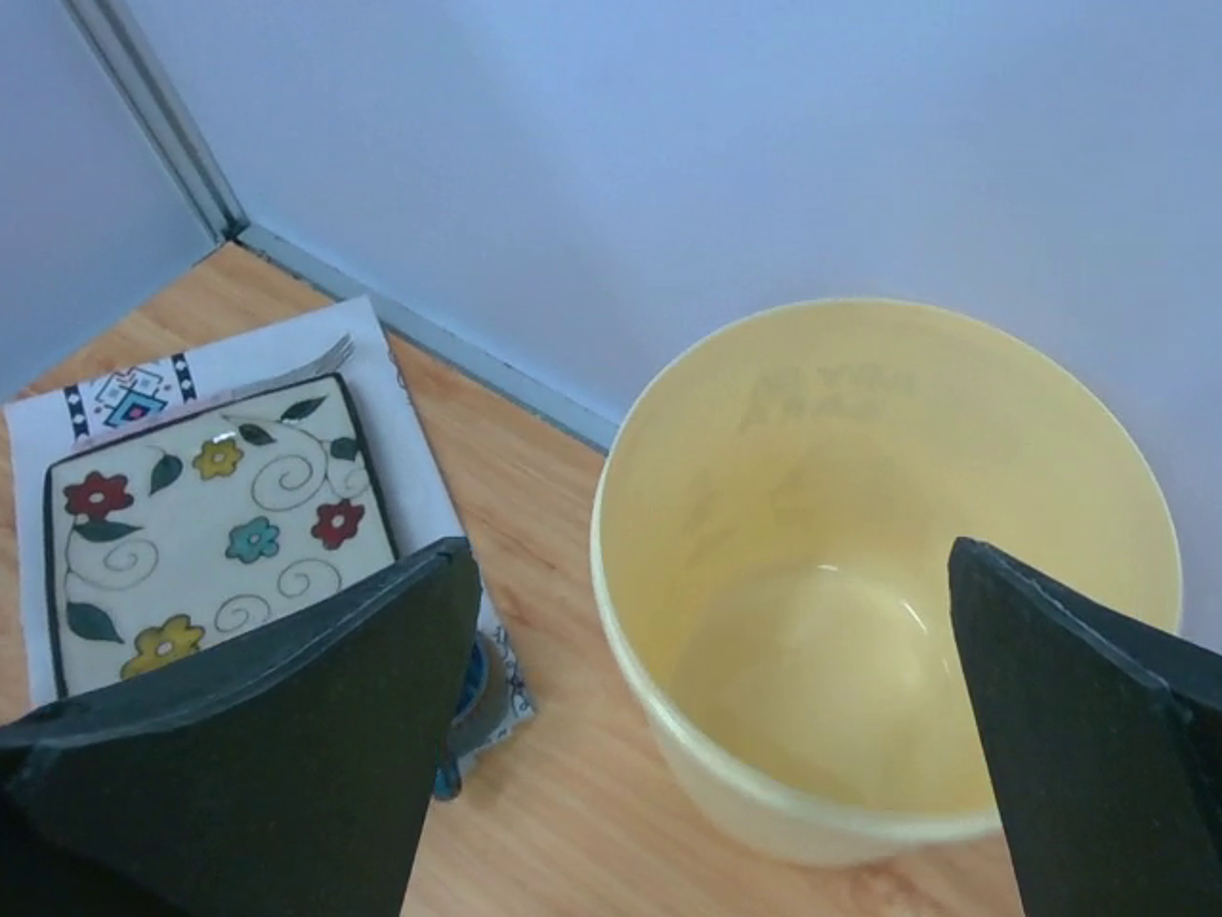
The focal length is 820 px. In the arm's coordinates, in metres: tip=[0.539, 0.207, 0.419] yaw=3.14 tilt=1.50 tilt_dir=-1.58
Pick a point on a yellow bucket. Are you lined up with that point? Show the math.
Yellow bucket: at (858, 430)
Spot straight below the gripper: (680, 882)
Gap right in the picture ~ 0.094 m
Gap up in the picture ~ 0.205 m
Picture right, in the arm's axes = (cos(yaw), sin(yaw)) = (cos(3.14), sin(3.14)) = (-1.000, 0.002)
Picture up, in the arm's axes = (-sin(yaw), cos(yaw)) = (-0.002, -1.000)
Move = gap right * picture right + gap up * picture up = 0.094 * (-1.000, 0.002) + 0.205 * (-0.002, -1.000) = (-0.094, -0.205) m
New position = tip + move = (0.539, 0.207) + (-0.094, -0.205) = (0.445, 0.002) m
Distance to move = sqrt((-0.094)**2 + (-0.205)**2) = 0.226 m
Lined up (within 0.02 m)? 0.226 >= 0.02, so no
